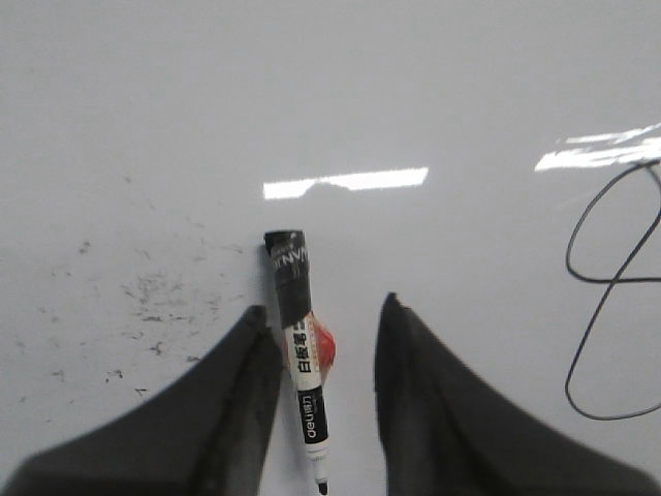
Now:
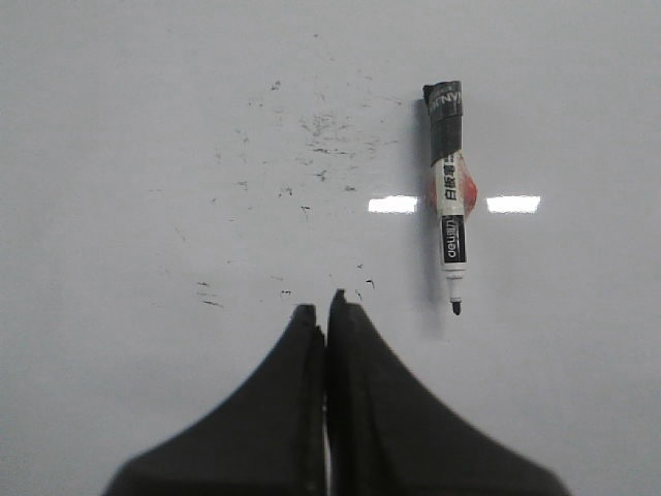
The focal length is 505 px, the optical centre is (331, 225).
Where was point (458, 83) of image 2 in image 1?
[299, 234]
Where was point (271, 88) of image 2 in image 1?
[78, 251]
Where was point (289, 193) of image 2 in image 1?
[119, 376]
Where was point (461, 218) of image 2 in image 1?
[318, 390]
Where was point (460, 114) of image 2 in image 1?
[305, 271]
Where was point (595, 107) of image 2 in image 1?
[449, 233]
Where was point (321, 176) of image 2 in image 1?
[156, 349]
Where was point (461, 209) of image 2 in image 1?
[317, 379]
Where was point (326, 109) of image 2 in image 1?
[153, 268]
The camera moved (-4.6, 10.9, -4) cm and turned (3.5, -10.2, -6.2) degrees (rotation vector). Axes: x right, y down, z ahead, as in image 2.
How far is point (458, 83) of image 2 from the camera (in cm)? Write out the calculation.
Same point in image 1: (299, 234)
Lens distortion: small
Without the rotation = (299, 234) rotated by (-3.5, 10.2, 6.2) degrees = (387, 266)
Parallax in y = 266 - 83 = 183 px
Pixels from centre = 266 - 225 = 41 px
Depth = (focal length × move down - pixels from centre × move ahead) / parallax = (505 × 10.9 - 41 × (-4)) / 183 = (5504.5 - (-164)) / 183 = 5668.5 / 183 = 31.0 cm
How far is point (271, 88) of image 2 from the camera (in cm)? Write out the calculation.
Same point in image 1: (78, 251)
Lens distortion: small
Without the rotation = (78, 251) rotated by (-3.5, 10.2, 6.2) degrees = (179, 258)
Parallax in y = 258 - 88 = 170 px
Pixels from centre = 258 - 225 = 33 px
Depth = (focal length × move down - pixels from centre × move ahead) / parallax = (505 × 10.9 - 33 × (-4)) / 170 = (5504.5 - (-132)) / 170 = 5636.5 / 170 = 33.2 cm
